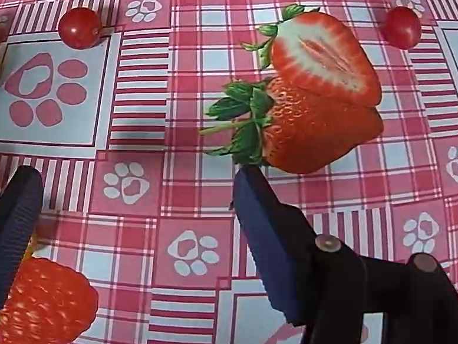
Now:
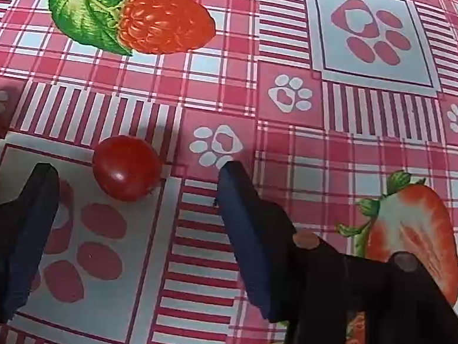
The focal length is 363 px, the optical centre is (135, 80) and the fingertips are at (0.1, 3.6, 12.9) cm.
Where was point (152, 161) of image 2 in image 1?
[95, 19]
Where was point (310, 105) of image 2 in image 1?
out of view
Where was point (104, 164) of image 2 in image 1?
[64, 27]
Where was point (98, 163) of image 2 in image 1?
[61, 28]
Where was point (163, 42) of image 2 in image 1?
out of view
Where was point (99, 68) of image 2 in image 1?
out of view
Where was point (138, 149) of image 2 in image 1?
[84, 13]
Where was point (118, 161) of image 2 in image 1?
[72, 22]
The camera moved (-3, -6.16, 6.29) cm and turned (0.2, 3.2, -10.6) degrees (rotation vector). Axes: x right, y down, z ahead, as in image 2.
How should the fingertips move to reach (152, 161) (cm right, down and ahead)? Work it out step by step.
Match in image 1: (95, 19)
Lens distortion: small
Corrected for the turn = (95, 19) rotated by (-0.2, -3.2, 10.6) degrees = (86, 12)
Parallax in y = 12 - 161 = -149 px
Pixels from centre = 12 - 80 = -68 px
Depth = (focal length * move down - pixels from centre * move ahead) / parallax = (363 * (-6.16) - (-68) * 6.29) / (-149) = (-2236.08 - (-427.72)) / (-149) = -1808.36 / (-149) = 12.1 cm
Right of the camera = (x - centre x) * depth / focal length = (152 - 135) * 12.1 / 363 = 0.6 cm
Down from the camera = (y - centre y) * depth / focal length = (161 - 80) * 12.1 / 363 = 2.7 cm
Offset = (right, down, depth) - fingertips = (0.6, 2.7, 12.1) - (0.1, 3.6, 12.9) = (0.5, -0.9, -0.8) cm
Would closing now pinch that exact spot? maybe
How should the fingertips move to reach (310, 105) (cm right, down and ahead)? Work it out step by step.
Match in image 1: out of view, so can't triangulate
Estimated depth ~ 13.8 cm
Right of the camera ~ 7.3 cm
Down from the camera ~ 1.1 cm
Offset = (right, down, depth) - fingertips = (7.3, 1.1, 13.8) - (0.1, 3.6, 12.9) = (7.2, -2.5, 0.9) cm
Would closing now pinch that exact spot? no
